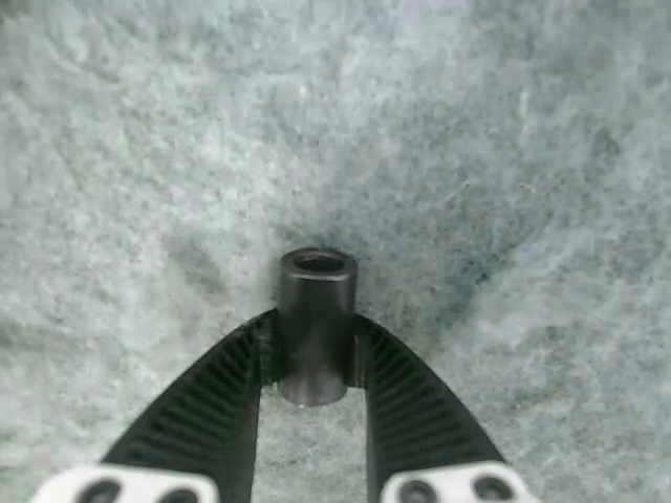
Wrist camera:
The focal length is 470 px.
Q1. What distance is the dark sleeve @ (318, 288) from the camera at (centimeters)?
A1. 10.2cm.

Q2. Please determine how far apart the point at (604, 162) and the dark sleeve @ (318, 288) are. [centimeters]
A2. 7.0cm.

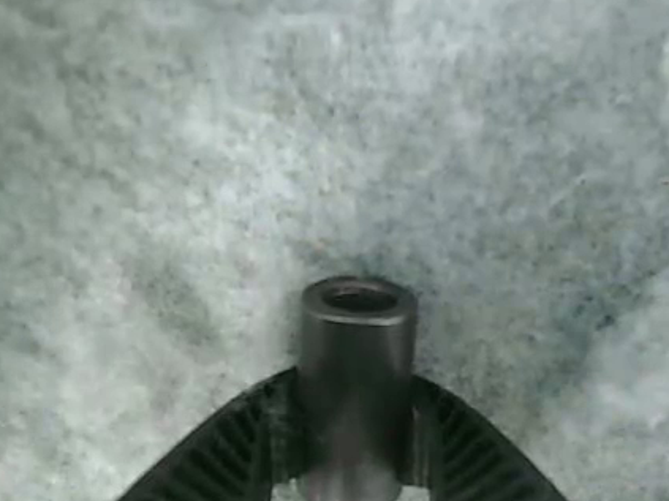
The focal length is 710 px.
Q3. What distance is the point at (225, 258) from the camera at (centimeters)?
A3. 11.7cm.

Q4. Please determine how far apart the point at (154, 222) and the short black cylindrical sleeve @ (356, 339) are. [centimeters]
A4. 3.9cm.

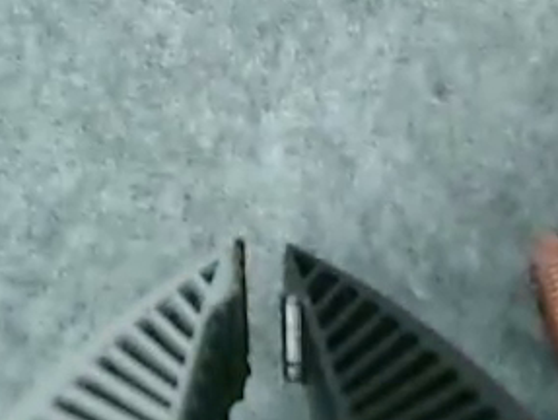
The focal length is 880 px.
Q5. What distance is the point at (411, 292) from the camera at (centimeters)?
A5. 16.7cm.

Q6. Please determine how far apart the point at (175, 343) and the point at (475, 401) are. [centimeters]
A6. 3.7cm.

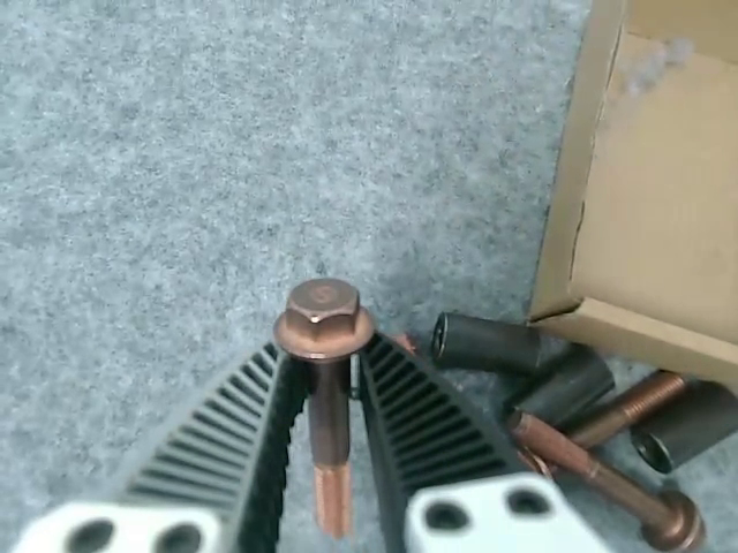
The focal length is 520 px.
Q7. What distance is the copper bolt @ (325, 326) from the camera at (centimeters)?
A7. 10.9cm.

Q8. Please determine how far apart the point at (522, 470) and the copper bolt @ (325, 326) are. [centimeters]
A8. 4.8cm.

